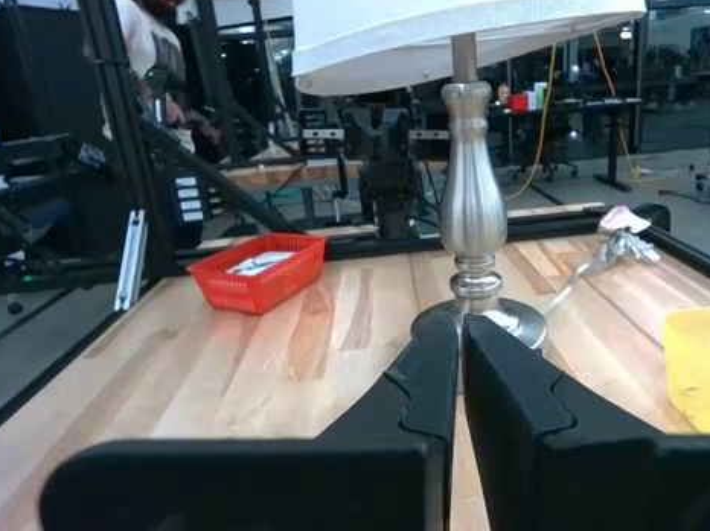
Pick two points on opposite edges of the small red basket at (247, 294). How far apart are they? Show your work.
Physical size ≈ 16.6 cm
Edges: (204, 297), (324, 249)
Size in the image = √((324 − 204)² + (297 − 249)²) = 129 px
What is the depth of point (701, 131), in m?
4.441
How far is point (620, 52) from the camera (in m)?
4.222
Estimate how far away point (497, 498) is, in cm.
8.0
